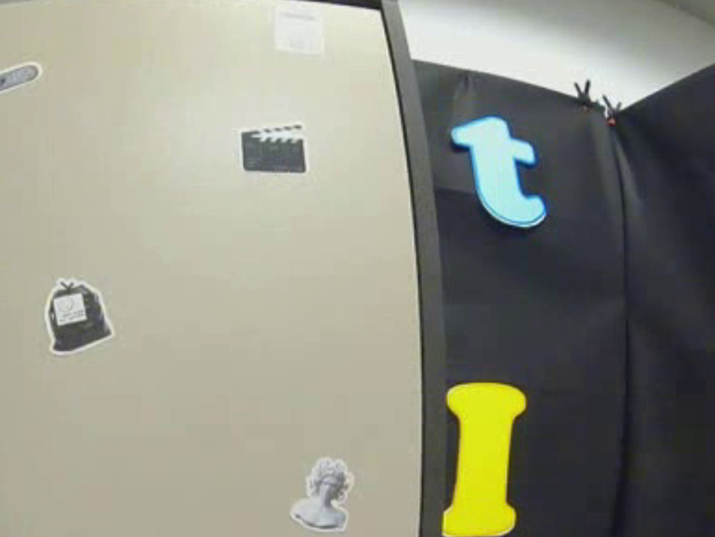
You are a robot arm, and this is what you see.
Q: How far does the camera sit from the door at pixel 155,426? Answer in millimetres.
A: approx. 307 millimetres
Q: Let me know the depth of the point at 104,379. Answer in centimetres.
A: approx. 30.5 centimetres
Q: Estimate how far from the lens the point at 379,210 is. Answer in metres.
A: approx. 0.392 metres
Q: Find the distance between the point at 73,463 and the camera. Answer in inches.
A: approx. 11.2 inches
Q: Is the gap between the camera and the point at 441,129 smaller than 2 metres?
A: yes
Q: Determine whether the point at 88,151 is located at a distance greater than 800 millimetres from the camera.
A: no
